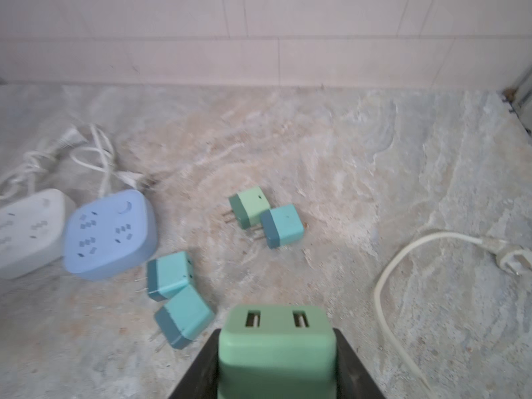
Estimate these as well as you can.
Where is the teal plug seen at (282, 223) relative to the power strip seen at (20, 244) in the image, left or right?
(a) left (b) right
b

is the teal plug seen at (282, 223) narrow enough for a gripper opening of 58 millimetres?
(a) No (b) Yes
b

